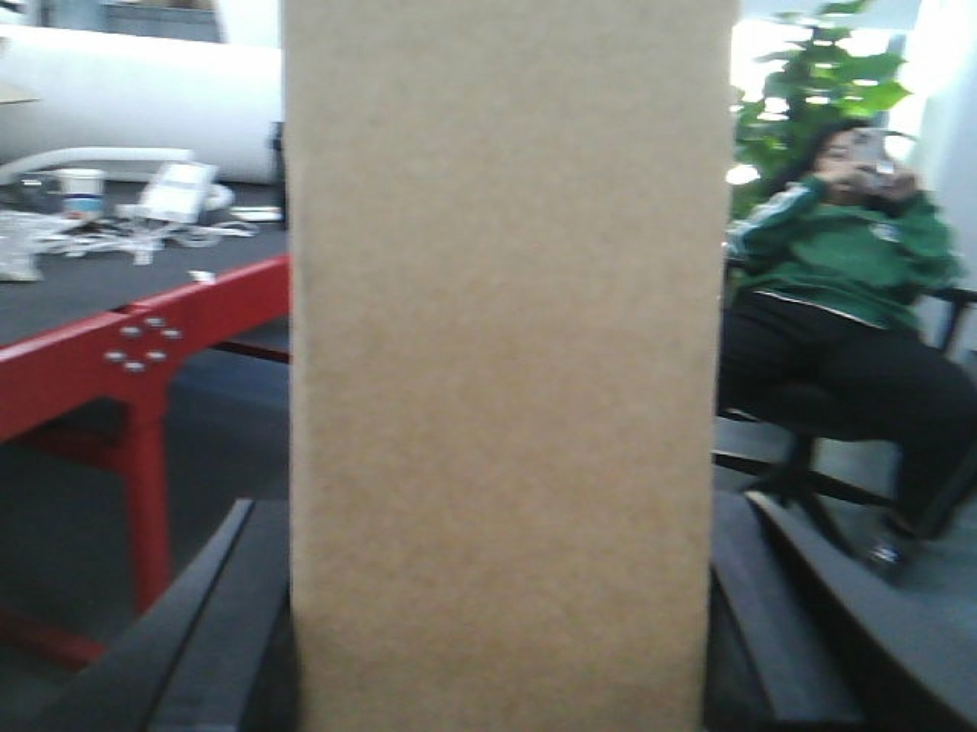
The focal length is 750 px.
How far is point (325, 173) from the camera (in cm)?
8.5
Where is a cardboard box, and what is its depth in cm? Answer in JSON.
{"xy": [504, 305], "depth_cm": 8.9}
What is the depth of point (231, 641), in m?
0.080
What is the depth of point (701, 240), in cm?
8.4
